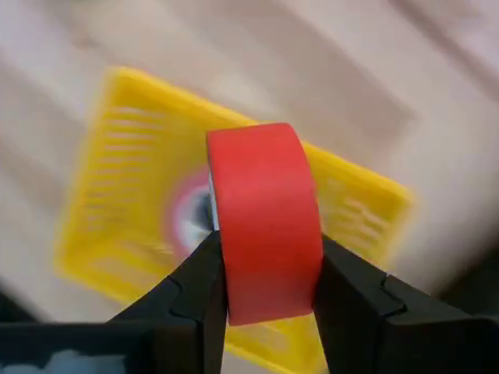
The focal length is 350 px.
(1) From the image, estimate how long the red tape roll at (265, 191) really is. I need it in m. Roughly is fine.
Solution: 0.05m
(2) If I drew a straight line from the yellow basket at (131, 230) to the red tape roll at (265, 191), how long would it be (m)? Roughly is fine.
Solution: 0.17m
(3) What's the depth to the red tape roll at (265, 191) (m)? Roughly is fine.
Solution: 0.08m
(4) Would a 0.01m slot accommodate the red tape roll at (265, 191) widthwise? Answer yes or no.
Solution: No
